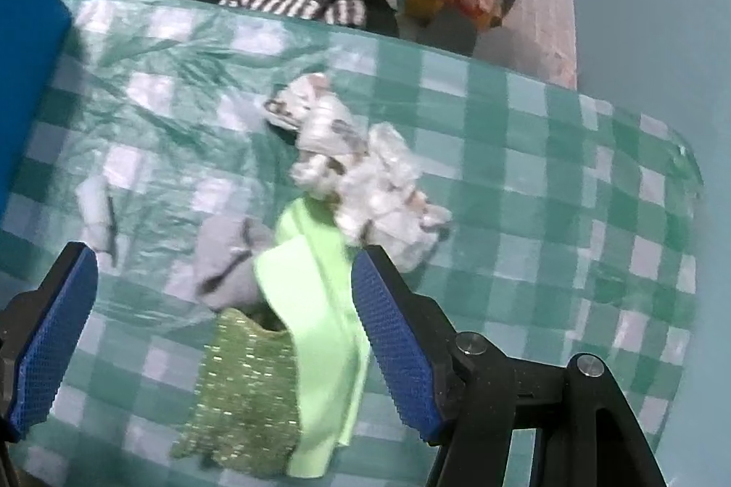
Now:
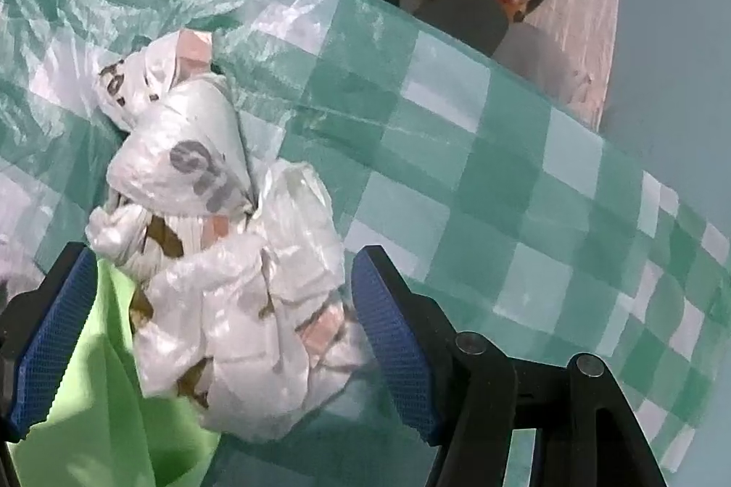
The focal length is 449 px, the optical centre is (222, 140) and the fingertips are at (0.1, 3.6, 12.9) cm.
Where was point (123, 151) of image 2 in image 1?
[304, 132]
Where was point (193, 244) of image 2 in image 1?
[349, 166]
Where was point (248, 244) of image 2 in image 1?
[374, 160]
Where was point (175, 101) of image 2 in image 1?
[323, 104]
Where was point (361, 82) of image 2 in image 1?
[400, 85]
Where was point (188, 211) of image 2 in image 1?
[343, 151]
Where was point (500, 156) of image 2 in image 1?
[484, 106]
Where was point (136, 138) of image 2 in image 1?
[311, 125]
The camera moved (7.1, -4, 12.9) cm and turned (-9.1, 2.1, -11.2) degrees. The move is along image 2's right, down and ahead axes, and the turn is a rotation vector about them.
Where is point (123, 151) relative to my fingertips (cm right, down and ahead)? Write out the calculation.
Match in image 1: (304, 132)
Lens distortion: small
With the camera's turn undone = (304, 132) rotated by (9.1, -2.1, 11.2) degrees = (295, 75)
Disparity in x = 295 - 123 = 172 px
Pixels from centre = 295 - 222 = 73 px
Depth = (focal length * move right - pixels from centre * move ahead) / disparity = (449 * 7.1 - 73 * 12.9) / 172 = (3187.9 - 941.7) / 172 = 2246.2 / 172 = 13.1 cm
Right of the camera = (x - centre x) * depth / focal length = (123 - 222) * 13.1 / 449 = -2.9 cm
Down from the camera = (y - centre y) * depth / focal length = (151 - 140) * 13.1 / 449 = 0.3 cm
Offset = (right, down, depth) - fingertips = (-2.9, 0.3, 13.1) - (0.1, 3.6, 12.9) = (-3.0, -3.3, 0.2) cm
If I closed now, would that point be between the fingertips? no
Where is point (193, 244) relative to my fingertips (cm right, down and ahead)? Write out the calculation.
Match in image 1: (349, 166)
Lens distortion: small
With the camera's turn undone = (349, 166) rotated by (9.1, -2.1, 11.2) degrees = (331, 117)
Disparity in x = 331 - 193 = 138 px
Pixels from centre = 331 - 222 = 109 px
Depth = (focal length * move right - pixels from centre * move ahead) / disparity = (449 * 7.1 - 109 * 12.9) / 138 = (3187.9 - 1406.1) / 138 = 1781.8 / 138 = 12.9 cm
Right of the camera = (x - centre x) * depth / focal length = (193 - 222) * 12.9 / 449 = -0.8 cm
Down from the camera = (y - centre y) * depth / focal length = (244 - 140) * 12.9 / 449 = 3.0 cm
Offset = (right, down, depth) - fingertips = (-0.8, 3.0, 12.9) - (0.1, 3.6, 12.9) = (-0.9, -0.6, 0.0) cm
If I closed now, would that point be between the fingertips? yes
